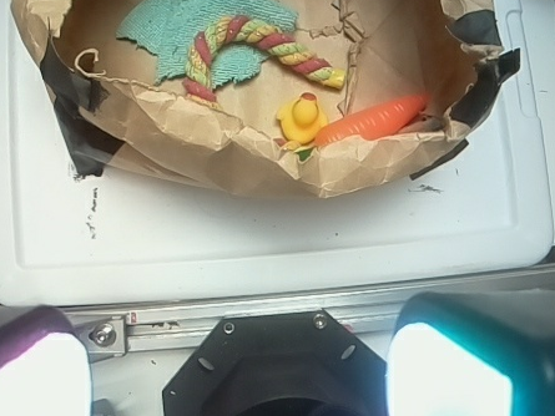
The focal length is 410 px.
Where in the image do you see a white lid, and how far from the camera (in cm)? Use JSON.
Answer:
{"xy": [256, 232], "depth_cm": 28.7}

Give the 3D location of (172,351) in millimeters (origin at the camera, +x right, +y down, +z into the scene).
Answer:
(-72, 101, 283)

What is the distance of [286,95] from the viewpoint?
0.288m

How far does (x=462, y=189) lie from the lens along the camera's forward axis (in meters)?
0.304

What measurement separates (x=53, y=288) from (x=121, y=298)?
1.95 inches

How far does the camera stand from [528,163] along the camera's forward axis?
1.015 feet

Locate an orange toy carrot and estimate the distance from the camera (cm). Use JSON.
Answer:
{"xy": [377, 118], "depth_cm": 27.3}

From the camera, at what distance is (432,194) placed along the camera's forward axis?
30.2 cm

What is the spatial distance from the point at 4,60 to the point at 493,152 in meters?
0.365

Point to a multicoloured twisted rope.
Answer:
(256,42)

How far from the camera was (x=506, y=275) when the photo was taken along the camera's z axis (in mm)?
305

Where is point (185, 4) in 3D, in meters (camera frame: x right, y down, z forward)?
(-0.065, -0.146, 0.281)

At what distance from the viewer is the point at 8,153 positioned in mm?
269

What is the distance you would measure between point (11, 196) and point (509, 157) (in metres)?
0.359

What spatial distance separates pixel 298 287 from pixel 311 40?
17.5 centimetres

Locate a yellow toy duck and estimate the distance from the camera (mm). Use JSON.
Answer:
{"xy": [303, 118], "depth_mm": 277}

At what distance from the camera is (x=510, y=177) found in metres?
0.309

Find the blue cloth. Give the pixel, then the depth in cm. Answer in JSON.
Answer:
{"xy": [201, 24], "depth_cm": 27.9}

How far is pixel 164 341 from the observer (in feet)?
0.916

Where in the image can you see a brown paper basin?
(220, 137)
